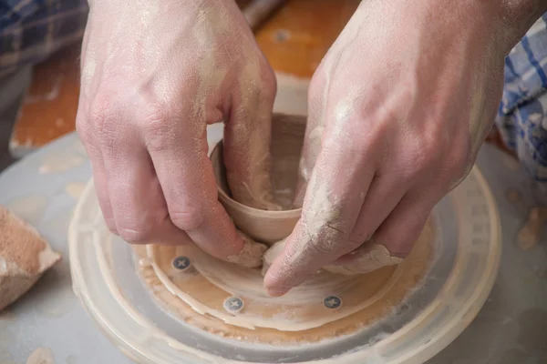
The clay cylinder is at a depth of 21 inches.
